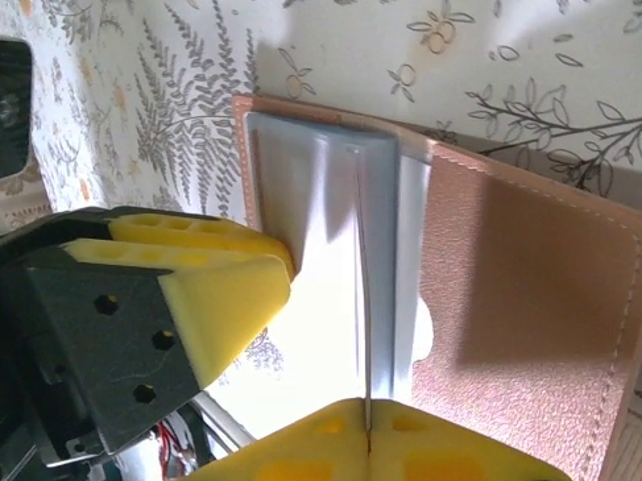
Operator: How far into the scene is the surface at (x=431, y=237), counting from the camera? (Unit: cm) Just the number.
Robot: 13.3
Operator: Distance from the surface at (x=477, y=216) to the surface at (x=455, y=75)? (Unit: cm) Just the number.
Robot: 3.5
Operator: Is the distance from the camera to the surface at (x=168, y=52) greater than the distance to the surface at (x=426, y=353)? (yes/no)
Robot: yes
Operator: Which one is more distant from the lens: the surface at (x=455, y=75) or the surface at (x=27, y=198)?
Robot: surface at (x=27, y=198)
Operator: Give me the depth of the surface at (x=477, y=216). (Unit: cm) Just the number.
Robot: 11.9
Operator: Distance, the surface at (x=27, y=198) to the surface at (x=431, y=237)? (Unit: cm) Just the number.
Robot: 64.6
